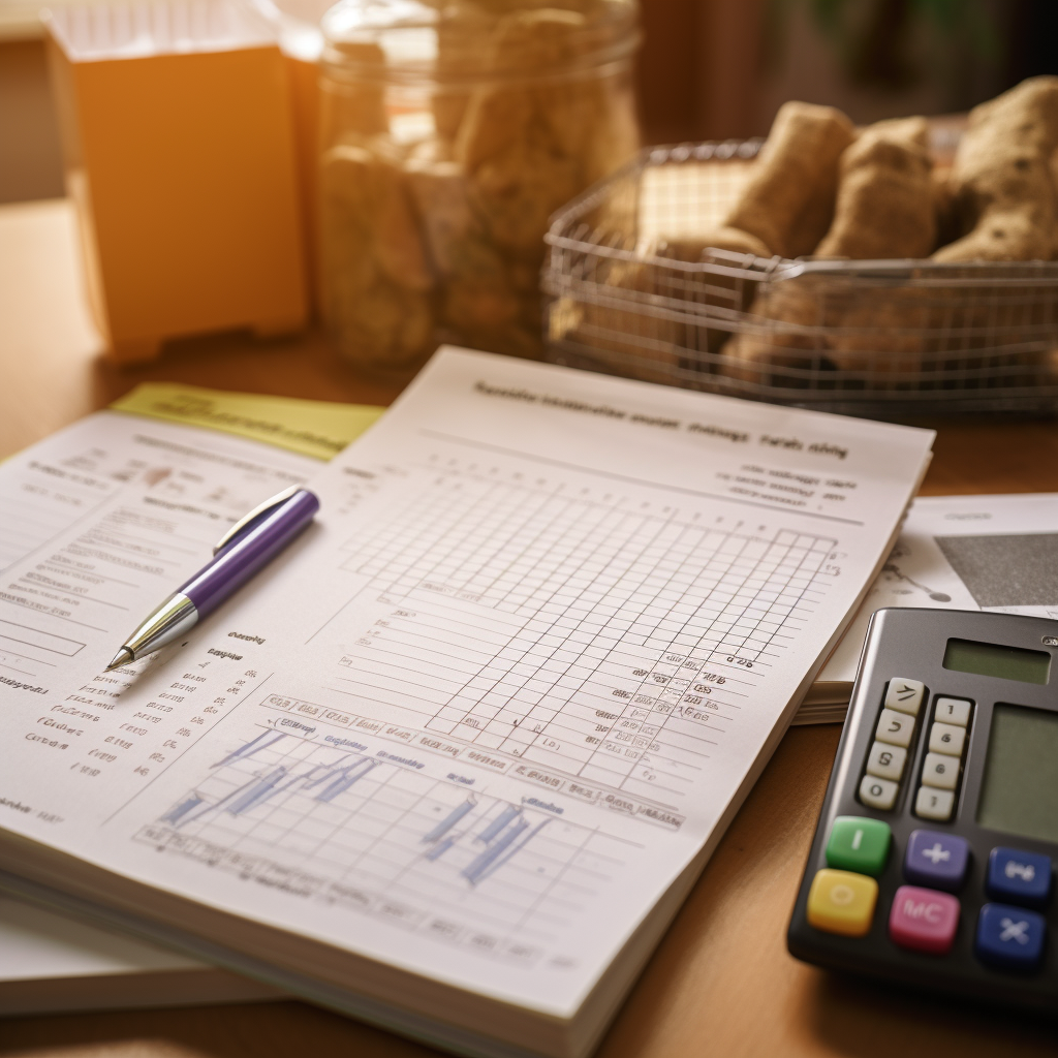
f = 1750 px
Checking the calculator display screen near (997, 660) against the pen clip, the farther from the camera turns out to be the pen clip.
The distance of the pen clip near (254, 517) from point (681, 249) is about 23.8 cm.
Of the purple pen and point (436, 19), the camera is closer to the purple pen.
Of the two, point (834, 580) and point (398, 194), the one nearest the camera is point (834, 580).
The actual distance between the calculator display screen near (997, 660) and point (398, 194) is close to 37.6 cm.
